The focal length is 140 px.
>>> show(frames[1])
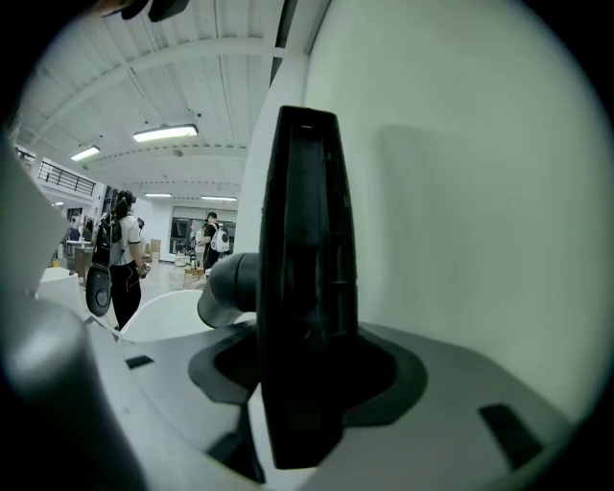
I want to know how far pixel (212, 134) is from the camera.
1.81 m

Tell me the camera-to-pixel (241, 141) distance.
2.09 m

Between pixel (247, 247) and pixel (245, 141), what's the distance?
2.61 m

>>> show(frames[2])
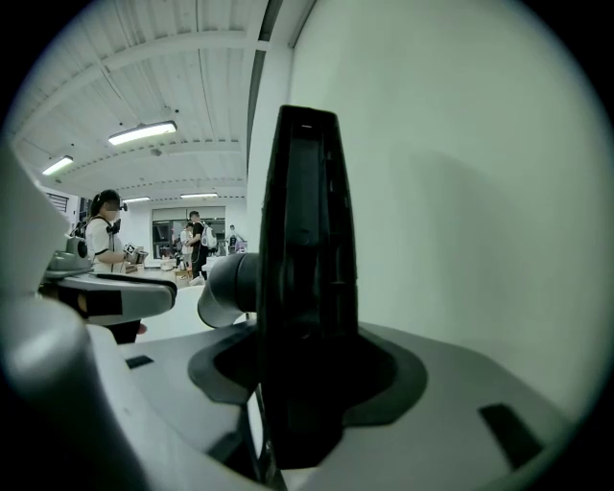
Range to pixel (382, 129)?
0.18 m

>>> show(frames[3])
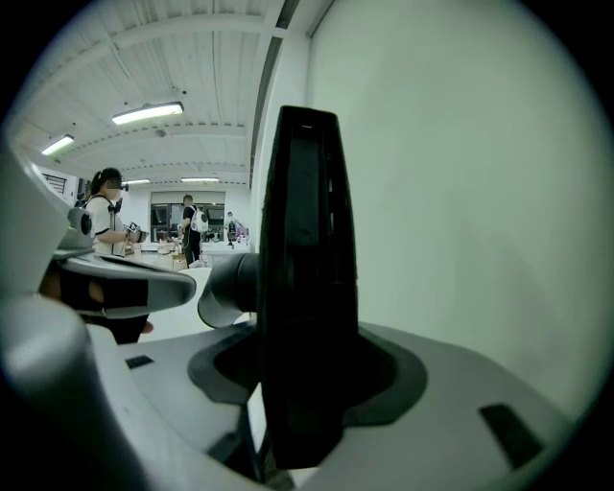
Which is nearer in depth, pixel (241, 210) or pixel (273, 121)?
Pixel (273, 121)

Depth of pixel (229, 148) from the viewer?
2.74 m

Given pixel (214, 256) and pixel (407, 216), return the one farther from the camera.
Pixel (214, 256)

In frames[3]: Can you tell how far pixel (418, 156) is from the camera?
0.18 m

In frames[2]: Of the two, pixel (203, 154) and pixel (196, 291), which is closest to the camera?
Pixel (196, 291)

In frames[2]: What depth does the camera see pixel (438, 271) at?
0.13 m

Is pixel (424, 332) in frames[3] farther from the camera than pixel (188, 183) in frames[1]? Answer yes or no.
No

